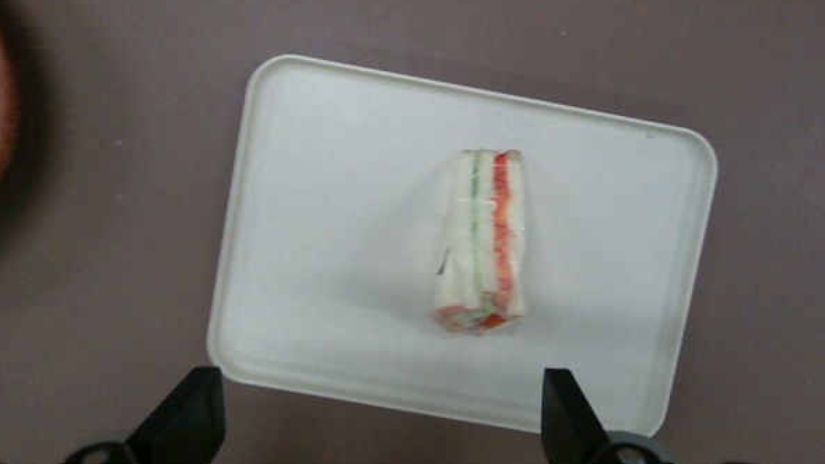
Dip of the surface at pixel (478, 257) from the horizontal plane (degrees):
13°
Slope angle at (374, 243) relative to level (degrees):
1°
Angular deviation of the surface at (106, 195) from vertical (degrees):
90°
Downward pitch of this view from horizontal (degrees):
84°
